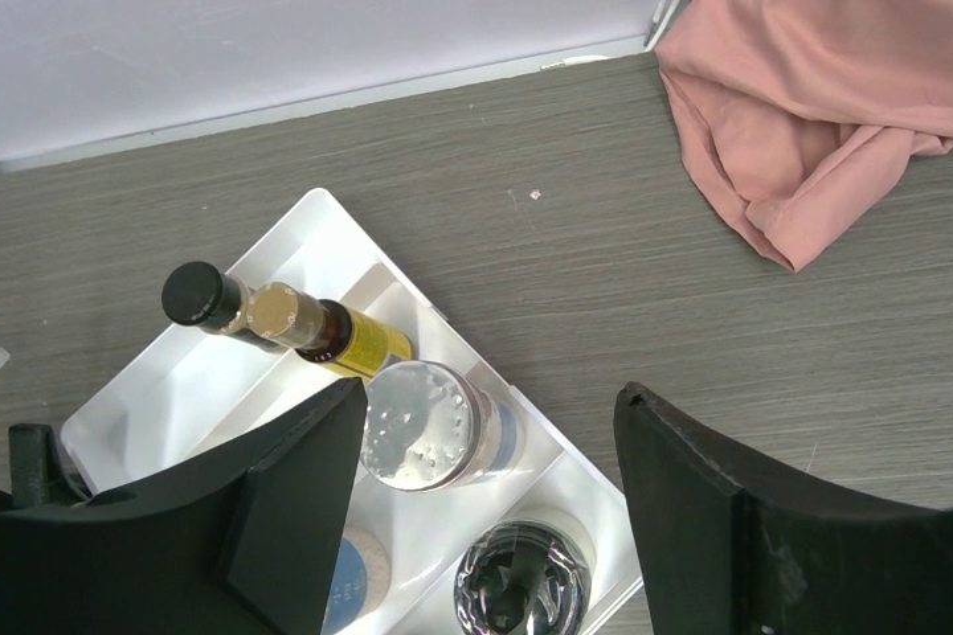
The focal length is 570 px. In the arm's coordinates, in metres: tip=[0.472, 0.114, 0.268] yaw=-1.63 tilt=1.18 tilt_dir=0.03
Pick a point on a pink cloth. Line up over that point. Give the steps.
Pink cloth: at (868, 107)
Where the gripper would land: (564, 457)
Offset right in the picture ≈ 0.194 m
Offset up in the picture ≈ 0.196 m
Picture right, in the arm's axes = (cos(yaw), sin(yaw)) = (cos(-1.63), sin(-1.63)) = (-0.059, -0.998)
Picture up, in the arm's axes = (-sin(yaw), cos(yaw)) = (0.998, -0.059)
Move = offset right * picture right + offset up * picture up = 0.194 * (-0.059, -0.998) + 0.196 * (0.998, -0.059) = (0.184, -0.205) m
New position = tip + move = (0.472, 0.114) + (0.184, -0.205) = (0.656, -0.091) m
Length of the move = sqrt(0.184^2 + (-0.205)^2) = 0.275 m
Lined up before moving (within 0.02 m)? 0.275 >= 0.02, so no
